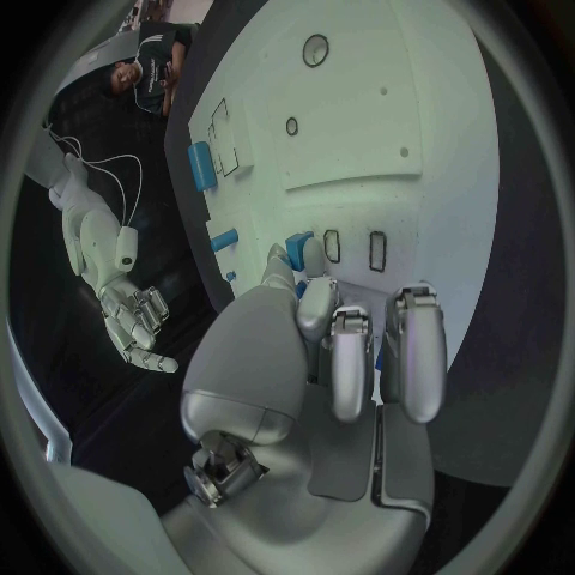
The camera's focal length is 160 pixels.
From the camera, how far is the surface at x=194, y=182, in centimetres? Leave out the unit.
29.5
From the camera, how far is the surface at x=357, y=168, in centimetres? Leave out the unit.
8.9
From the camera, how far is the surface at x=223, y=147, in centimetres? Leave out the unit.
15.0
